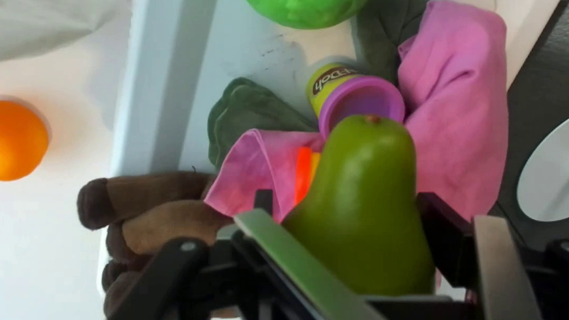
Estimate how far from the lens the green pear at pixel [374, 186] is. Report lengths in centimeters.
Answer:
About 13.7 cm.
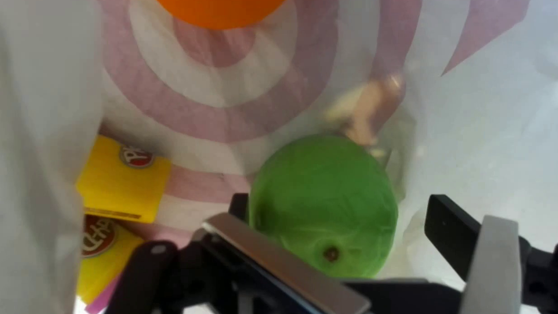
Estimate how far from the lens the round green fruit at pixel [325, 197] is. Report lengths in centimeters.
Answer:
About 14.1 cm.
